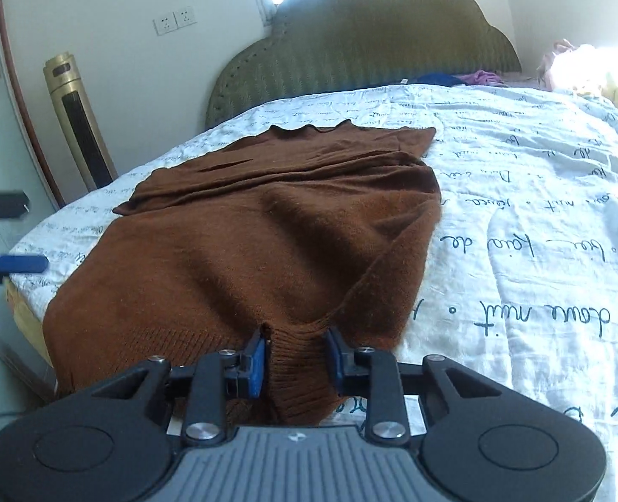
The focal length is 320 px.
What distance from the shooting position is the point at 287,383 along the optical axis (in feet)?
0.404

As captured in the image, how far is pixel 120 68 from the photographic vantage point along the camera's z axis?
967mm

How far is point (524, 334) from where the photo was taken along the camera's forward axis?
0.134 m

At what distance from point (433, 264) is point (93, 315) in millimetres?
260

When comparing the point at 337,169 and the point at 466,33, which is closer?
the point at 337,169

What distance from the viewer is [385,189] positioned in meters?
0.292

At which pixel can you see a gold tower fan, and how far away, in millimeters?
[76, 119], 813 millimeters

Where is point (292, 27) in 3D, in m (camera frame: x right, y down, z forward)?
(-0.058, -0.954, 1.112)

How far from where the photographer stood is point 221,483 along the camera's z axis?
0.040 m

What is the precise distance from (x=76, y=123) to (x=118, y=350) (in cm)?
106.2

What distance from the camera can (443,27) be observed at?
1324 millimetres

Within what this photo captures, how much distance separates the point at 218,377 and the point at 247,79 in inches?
52.40

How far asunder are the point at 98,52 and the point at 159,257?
49.52 inches

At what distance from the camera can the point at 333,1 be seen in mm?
1104

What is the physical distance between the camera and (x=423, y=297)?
0.566 ft

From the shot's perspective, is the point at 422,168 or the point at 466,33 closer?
the point at 422,168

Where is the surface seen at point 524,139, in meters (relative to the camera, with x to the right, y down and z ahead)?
(0.293, -0.154, 0.340)

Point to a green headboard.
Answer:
(365,51)

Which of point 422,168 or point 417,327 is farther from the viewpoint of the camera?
point 422,168
